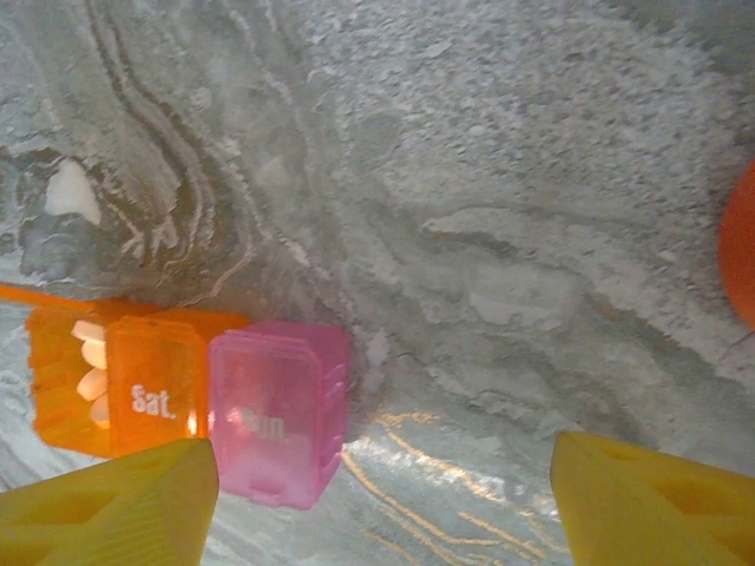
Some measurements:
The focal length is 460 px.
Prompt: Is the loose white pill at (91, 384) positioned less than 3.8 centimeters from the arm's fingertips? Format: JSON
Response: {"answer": false}

